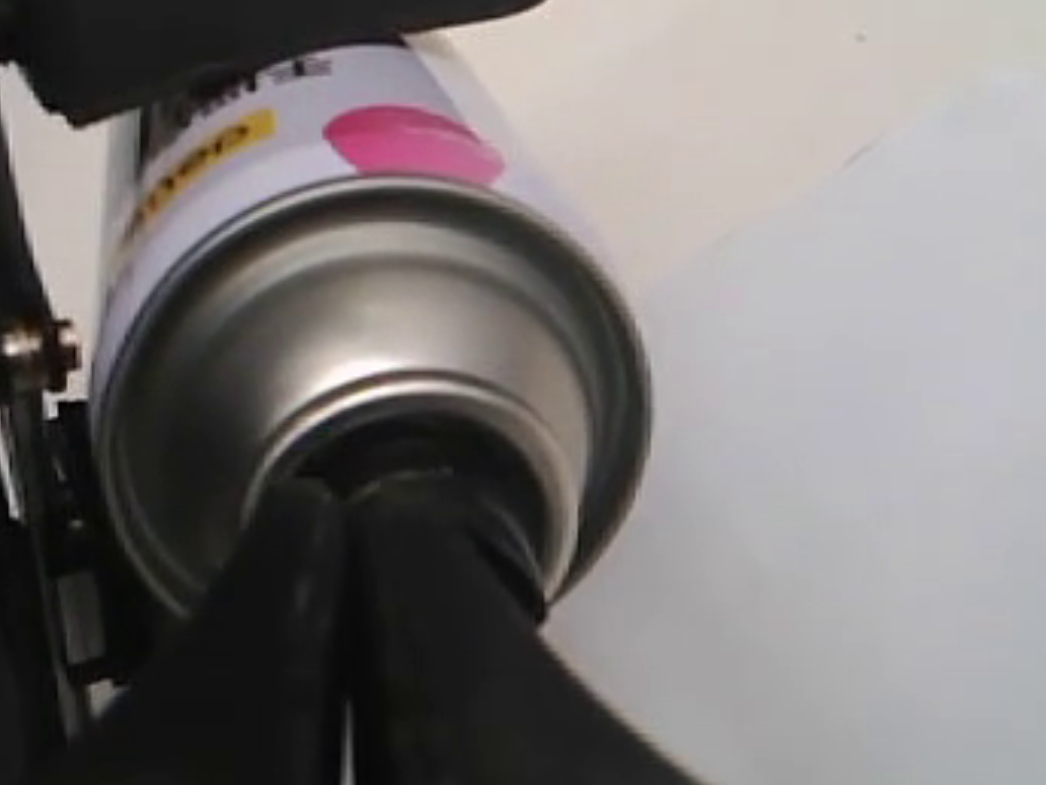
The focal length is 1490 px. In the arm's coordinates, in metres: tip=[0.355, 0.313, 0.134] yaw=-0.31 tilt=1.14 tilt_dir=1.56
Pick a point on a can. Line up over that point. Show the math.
Can: pixel (342, 266)
Going straight down, the gripper lands: below the picture
Gap right in the picture ≈ -0.002 m
Gap up in the picture ≈ 0.046 m
Picture right, in the arm's axes = (cos(yaw), sin(yaw)) = (cos(-0.31), sin(-0.31)) = (0.952, -0.305)
Picture up, in the arm's axes = (-sin(yaw), cos(yaw)) = (0.305, 0.952)
Move = gap right × picture right + gap up × picture up = -0.002 × (0.952, -0.305) + 0.046 × (0.305, 0.952) = (0.012, 0.044) m
New position = tip + move = (0.355, 0.313) + (0.012, 0.044) = (0.367, 0.357) m
Distance to move = √(0.012² + 0.044²) = 0.046 m
Already lined up (within 0.02 m)? 0.046 ≥ 0.02, so no
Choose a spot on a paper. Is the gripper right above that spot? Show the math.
Paper: pixel (950, 591)
Going straight down, the gripper lands: below the picture
Gap right in the picture ≈ 0.027 m
Gap up in the picture ≈ 0.067 m
Picture right, in the arm's axes = (cos(yaw), sin(yaw)) = (cos(-0.31), sin(-0.31)) = (0.952, -0.305)
Picture up, in the arm's axes = (-sin(yaw), cos(yaw)) = (0.305, 0.952)
Move = gap right × picture right + gap up × picture up = 0.027 × (0.952, -0.305) + 0.067 × (0.305, 0.952) = (0.046, 0.056) m
New position = tip + move = (0.355, 0.313) + (0.046, 0.056) = (0.401, 0.369) m
Distance to move = √(0.046² + 0.056²) = 0.072 m
Lined up (within 0.02 m)? 0.072 ≥ 0.02, so no
